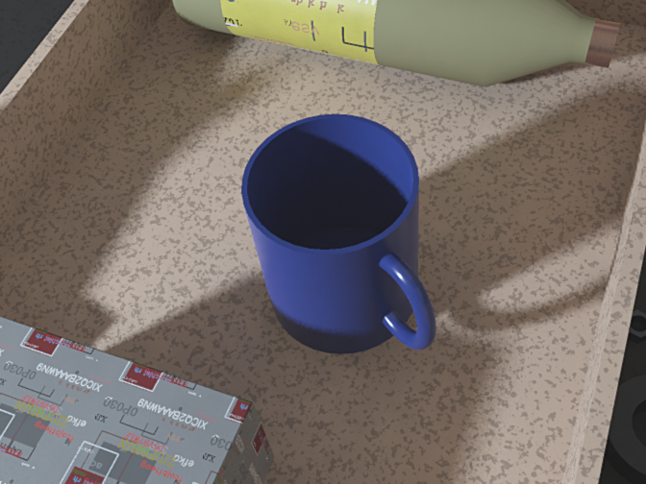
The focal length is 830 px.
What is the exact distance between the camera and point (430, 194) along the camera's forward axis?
1.808 ft

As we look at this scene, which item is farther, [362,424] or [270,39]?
[270,39]

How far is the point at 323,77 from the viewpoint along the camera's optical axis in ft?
2.035

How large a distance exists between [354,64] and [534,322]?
247 mm

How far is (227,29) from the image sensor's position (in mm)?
620

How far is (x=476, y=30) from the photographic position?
1.762 feet

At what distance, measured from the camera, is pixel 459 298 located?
1.658 feet

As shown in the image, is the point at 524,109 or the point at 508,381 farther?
the point at 524,109

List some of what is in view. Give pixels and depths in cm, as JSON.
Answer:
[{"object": "nut", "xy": [645, 323], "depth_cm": 48.3}, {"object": "bottle", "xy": [421, 33], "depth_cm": 55.1}, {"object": "mug", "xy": [339, 206], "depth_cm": 51.9}]

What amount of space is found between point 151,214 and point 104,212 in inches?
1.29

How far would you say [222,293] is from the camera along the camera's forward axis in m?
0.523

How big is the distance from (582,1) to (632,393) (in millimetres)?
320

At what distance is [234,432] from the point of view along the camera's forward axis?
0.389 metres

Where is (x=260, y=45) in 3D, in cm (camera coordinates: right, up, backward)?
(-4.8, 15.2, -64.5)

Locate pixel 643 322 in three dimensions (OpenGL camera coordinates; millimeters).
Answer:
(189, -47, -484)

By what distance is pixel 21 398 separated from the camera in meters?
0.409

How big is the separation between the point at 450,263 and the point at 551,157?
0.110 meters
